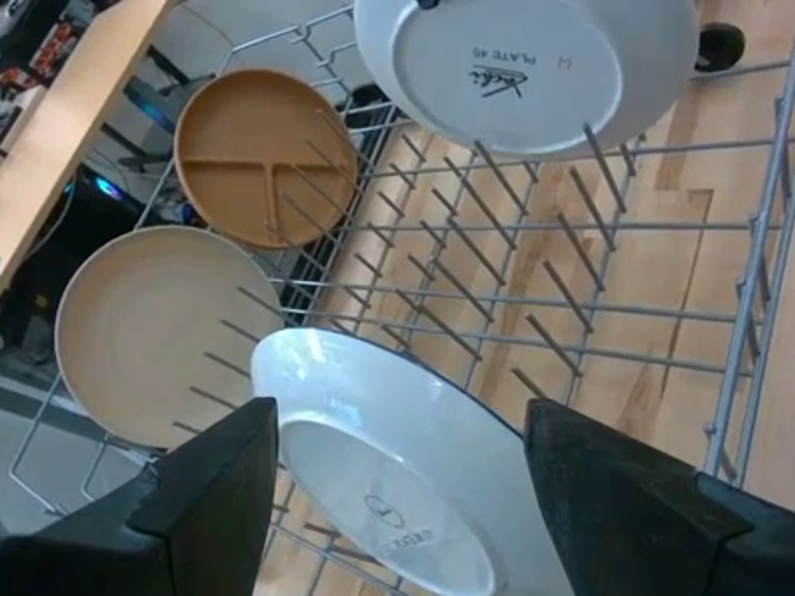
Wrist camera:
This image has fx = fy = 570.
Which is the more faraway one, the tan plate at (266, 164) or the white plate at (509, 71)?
The more distant is the tan plate.
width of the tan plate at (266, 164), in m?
0.181m
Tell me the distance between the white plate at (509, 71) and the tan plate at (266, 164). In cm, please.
Just about 29.8cm.
